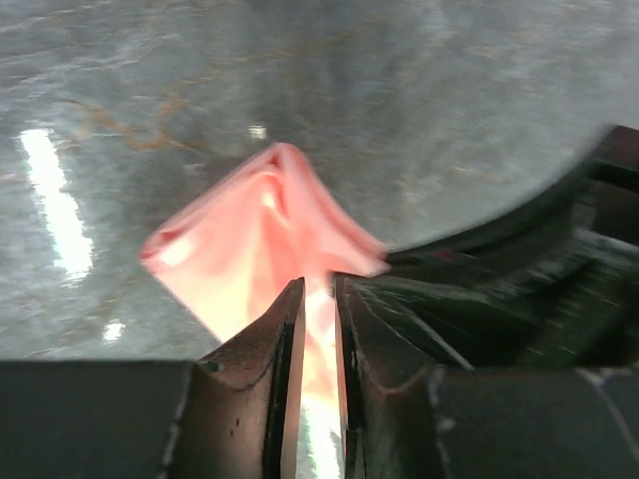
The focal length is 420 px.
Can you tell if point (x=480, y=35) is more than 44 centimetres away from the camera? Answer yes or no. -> no
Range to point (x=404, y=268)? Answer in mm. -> 159 millimetres
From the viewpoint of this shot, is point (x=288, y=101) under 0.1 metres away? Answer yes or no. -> no
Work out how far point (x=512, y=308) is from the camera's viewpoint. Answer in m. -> 0.117 metres
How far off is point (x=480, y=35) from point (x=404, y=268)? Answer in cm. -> 14.6 centimetres
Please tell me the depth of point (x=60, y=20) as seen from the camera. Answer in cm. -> 15.8 centimetres
